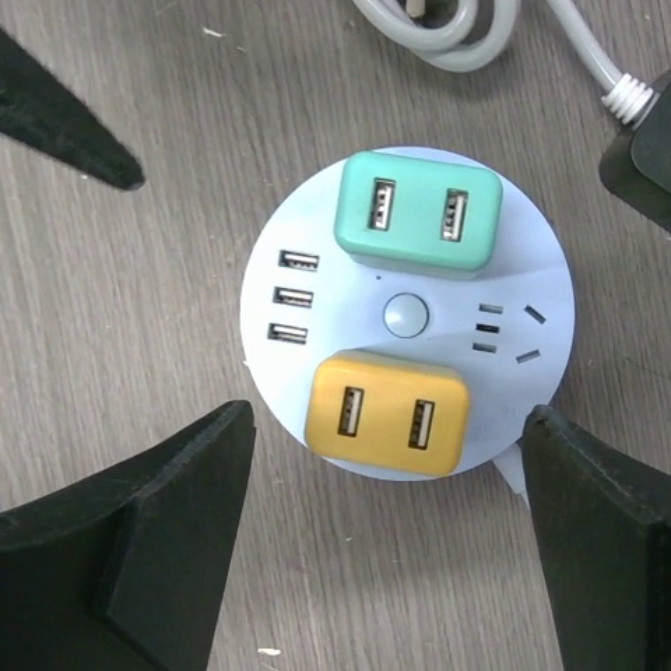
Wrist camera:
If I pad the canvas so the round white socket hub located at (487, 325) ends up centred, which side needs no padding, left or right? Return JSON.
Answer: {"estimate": "left"}
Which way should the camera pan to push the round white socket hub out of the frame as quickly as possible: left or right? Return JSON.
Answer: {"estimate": "left"}
